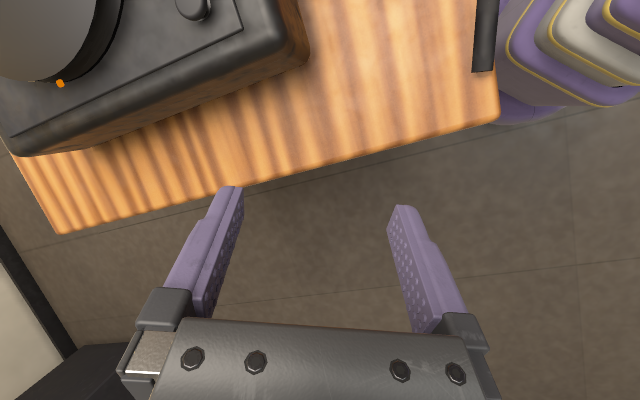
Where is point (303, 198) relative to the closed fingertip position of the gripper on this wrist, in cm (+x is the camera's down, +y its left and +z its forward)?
(-1.1, 7.7, 118.3)

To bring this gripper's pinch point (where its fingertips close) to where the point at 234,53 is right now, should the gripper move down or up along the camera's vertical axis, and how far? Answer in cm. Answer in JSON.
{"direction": "up", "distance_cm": 16.8}

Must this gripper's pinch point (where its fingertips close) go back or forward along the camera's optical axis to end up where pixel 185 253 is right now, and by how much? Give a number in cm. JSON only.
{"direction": "back", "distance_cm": 4.1}

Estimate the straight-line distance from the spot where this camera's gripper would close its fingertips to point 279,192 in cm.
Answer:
121.9

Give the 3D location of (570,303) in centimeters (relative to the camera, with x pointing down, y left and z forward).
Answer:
(43.7, -105.9, 117.8)

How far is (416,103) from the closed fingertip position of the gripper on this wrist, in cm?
33.6

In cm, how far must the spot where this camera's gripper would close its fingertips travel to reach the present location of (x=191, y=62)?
29.5

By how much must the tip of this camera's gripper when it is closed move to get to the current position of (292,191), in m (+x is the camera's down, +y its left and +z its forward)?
(-0.044, 0.129, 1.185)

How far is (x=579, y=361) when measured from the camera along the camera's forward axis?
124.9cm

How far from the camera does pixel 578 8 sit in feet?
1.452

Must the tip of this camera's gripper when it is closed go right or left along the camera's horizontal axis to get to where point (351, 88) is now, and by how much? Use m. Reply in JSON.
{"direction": "right", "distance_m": 0.047}

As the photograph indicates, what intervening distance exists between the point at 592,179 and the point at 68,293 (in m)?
3.016

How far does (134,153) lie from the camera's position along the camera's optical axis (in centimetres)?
54.3

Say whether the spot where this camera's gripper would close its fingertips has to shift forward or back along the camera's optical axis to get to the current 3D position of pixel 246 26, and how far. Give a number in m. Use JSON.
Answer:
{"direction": "forward", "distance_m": 0.168}

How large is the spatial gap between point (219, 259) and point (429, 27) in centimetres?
41.1

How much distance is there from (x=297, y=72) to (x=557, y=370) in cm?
172.7

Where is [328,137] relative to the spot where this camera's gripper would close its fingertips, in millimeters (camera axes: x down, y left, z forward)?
(-104, -14, 315)

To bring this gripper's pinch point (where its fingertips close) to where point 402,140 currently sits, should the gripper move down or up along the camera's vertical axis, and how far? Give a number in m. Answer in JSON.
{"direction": "up", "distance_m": 0.094}

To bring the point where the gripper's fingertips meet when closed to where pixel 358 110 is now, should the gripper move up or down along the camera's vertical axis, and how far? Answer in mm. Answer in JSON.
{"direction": "up", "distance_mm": 140}

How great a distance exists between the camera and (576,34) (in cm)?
45.3
